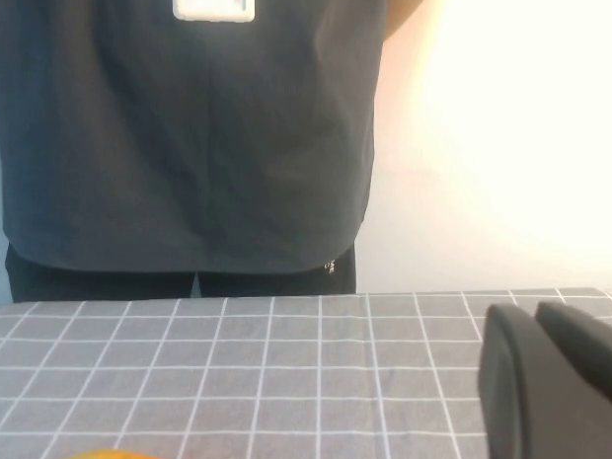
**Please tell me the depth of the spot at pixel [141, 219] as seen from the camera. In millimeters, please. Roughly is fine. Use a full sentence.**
Seen from the camera, the spot at pixel [141, 219] lies at a depth of 626 mm.

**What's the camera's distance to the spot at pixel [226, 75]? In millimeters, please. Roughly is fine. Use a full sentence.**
The spot at pixel [226, 75] appears at a camera distance of 569 mm.

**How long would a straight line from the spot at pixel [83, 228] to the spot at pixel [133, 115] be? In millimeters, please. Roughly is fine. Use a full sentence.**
The segment joining the spot at pixel [83, 228] and the spot at pixel [133, 115] has a length of 130 mm.

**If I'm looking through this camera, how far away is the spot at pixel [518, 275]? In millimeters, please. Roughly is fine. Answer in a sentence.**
The camera's distance to the spot at pixel [518, 275] comes out to 913 mm.

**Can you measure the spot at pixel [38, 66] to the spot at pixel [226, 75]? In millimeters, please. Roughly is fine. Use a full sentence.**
The segment joining the spot at pixel [38, 66] and the spot at pixel [226, 75] has a length of 173 mm.

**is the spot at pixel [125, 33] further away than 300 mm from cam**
yes

